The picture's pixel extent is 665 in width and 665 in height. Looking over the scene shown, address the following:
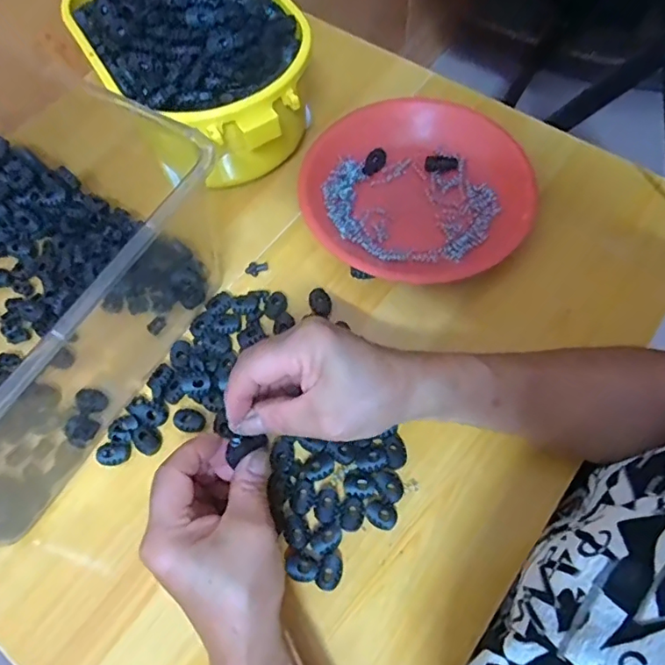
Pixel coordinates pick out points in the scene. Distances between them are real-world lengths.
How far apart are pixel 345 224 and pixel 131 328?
0.197m

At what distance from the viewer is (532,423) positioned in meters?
0.334

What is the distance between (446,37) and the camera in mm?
1375

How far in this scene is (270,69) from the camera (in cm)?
41.6

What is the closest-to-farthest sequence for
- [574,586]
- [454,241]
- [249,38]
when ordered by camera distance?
[574,586], [249,38], [454,241]

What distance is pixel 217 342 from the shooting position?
42.3 cm

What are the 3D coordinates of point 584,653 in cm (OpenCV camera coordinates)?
(10.2, 12.9, 21.7)

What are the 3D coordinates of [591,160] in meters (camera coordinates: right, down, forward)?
(0.239, -0.159, 0.498)

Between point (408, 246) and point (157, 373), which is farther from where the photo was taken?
point (408, 246)

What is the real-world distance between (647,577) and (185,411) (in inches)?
11.91

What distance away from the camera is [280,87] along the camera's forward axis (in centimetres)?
41.0

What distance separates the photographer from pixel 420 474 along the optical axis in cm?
37.9

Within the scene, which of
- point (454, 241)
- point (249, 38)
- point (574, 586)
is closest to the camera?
point (574, 586)

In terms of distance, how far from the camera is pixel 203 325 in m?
0.430

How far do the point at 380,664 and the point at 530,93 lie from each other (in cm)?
140.0

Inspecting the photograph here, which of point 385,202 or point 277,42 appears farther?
point 385,202

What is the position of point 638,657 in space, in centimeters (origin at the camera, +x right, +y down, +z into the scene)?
(11.4, 12.2, 20.2)

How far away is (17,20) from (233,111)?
288 mm

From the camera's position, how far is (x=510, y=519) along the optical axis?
1.302 feet

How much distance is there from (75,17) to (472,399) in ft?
1.461

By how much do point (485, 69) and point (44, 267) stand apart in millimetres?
1237

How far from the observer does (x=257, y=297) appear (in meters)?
0.441

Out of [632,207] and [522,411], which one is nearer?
[522,411]
